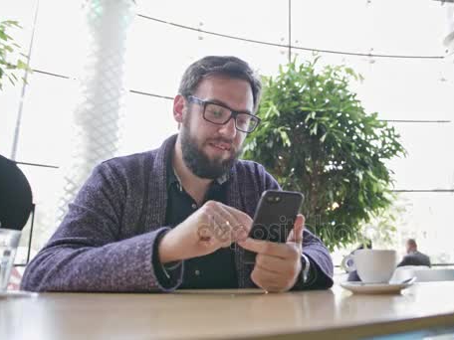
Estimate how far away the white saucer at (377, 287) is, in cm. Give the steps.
Edges: (340, 285), (412, 285)
Actual span ≈ 14.0 cm
Span in pixels = 412 - 340 = 72 px
Focal length ≈ 440 px
Distance = focal length * actual span / span in pixels = 440 * 14.0 / 72 = 85.6 cm
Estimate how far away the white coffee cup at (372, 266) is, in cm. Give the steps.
Edges: (353, 264), (397, 264)
Actual span ≈ 11.1 cm
Span in pixels = 397 - 353 = 44 px
Distance = focal length * actual span / span in pixels = 440 * 11.1 / 44 = 111.0 cm
